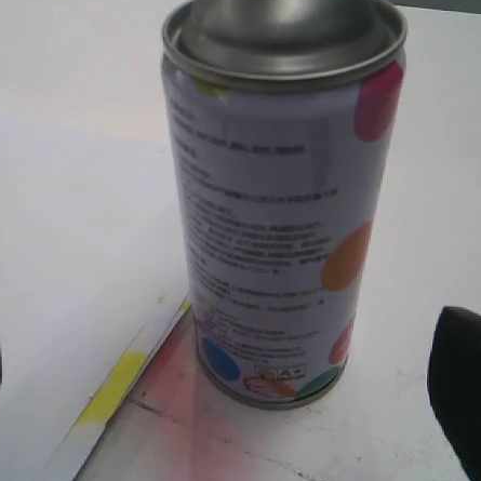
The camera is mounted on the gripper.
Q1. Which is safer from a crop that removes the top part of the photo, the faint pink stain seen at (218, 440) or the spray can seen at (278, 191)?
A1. The faint pink stain.

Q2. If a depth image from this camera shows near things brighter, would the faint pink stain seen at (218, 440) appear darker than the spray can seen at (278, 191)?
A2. Yes.

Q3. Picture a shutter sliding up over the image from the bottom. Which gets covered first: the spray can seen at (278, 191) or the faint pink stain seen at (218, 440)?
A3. The faint pink stain.

